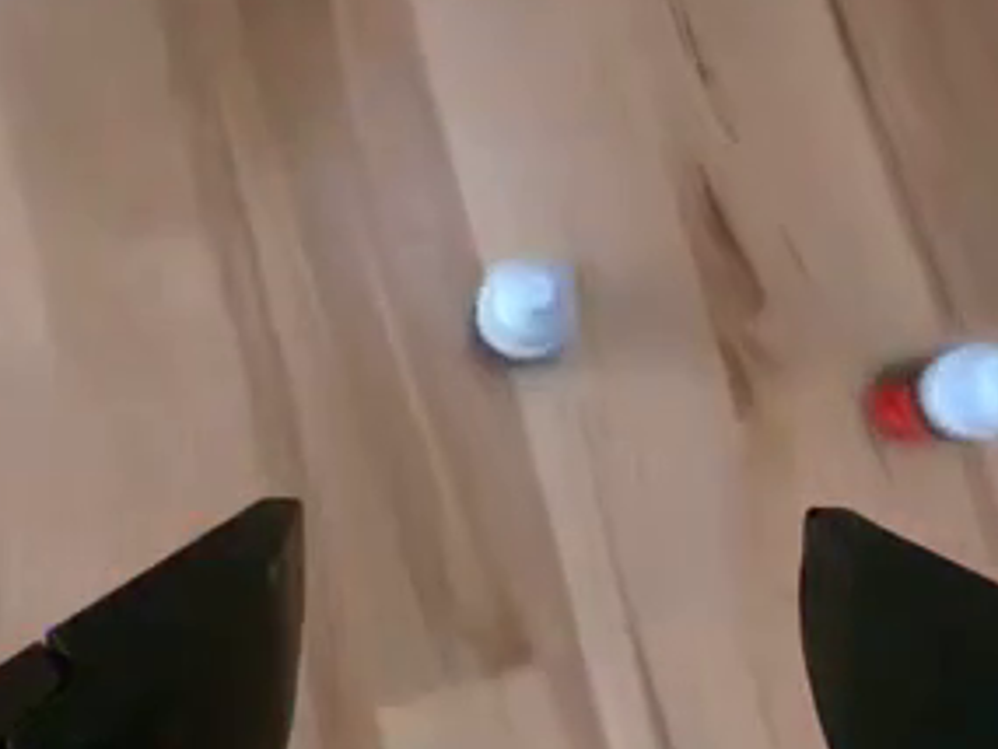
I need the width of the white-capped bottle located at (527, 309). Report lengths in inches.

0.7 in

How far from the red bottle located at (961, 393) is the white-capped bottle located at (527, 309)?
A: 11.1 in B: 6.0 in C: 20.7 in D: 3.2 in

D

